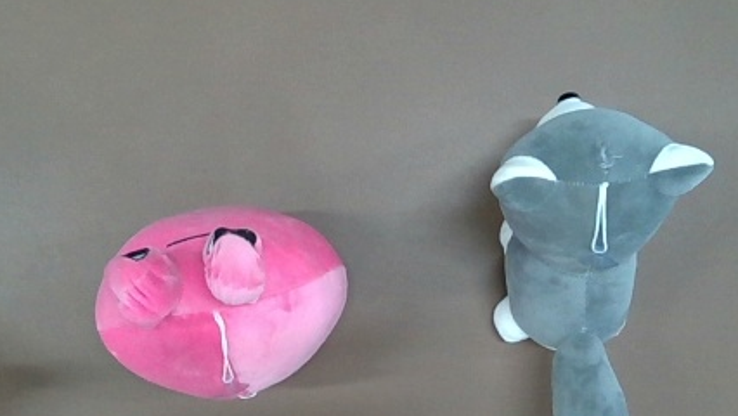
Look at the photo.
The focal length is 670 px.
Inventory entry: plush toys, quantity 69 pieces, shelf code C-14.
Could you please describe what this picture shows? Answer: The picture shows a rounded pink stuffed toy on the left and a grey and white stuffed animal with a tail on the right, both on a plain brownish-grey surface.
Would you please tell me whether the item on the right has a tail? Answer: Yes, it has a grey tail at the bottom of the picture.
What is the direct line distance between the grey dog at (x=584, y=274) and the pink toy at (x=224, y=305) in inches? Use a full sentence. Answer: The vector from the grey dog at (x=584, y=274) to the pink toy at (x=224, y=305) has a length of 9.9in.
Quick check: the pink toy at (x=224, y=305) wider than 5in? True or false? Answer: true
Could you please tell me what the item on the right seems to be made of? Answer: It seems to be made of soft, plush fabric.
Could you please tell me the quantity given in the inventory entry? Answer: The quantity given is 69 pieces.
